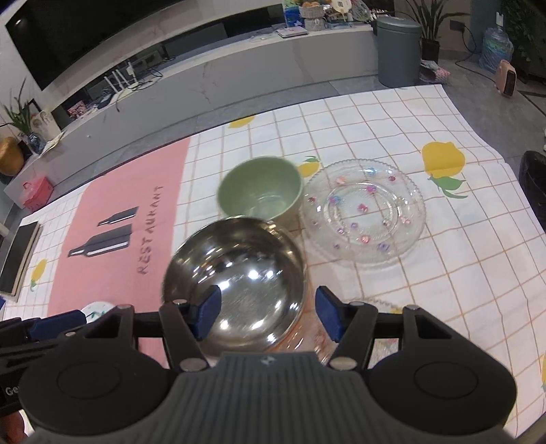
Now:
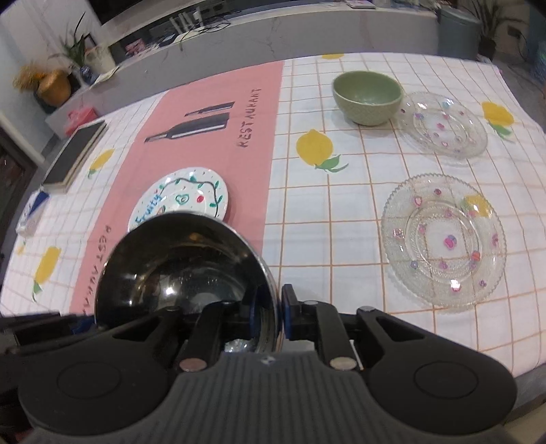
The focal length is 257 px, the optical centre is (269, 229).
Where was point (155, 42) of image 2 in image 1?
[95, 103]
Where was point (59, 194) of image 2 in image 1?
[12, 302]
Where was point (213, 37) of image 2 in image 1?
[147, 92]
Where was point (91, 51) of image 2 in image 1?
[36, 117]
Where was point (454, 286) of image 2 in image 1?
hidden
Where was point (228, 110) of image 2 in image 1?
[131, 221]
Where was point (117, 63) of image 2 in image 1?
[61, 129]
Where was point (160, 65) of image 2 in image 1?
[100, 128]
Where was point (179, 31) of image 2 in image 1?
[115, 90]
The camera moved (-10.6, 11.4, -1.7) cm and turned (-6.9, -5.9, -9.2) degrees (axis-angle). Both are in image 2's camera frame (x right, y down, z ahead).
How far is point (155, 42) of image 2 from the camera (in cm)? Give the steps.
In image 1: (95, 103)
Lens distortion: too large to triangulate
Depth by eye ~ 133.4 cm
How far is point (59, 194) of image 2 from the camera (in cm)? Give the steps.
In image 1: (12, 302)
Lens distortion: too large to triangulate
Depth by eye ~ 45.8 cm
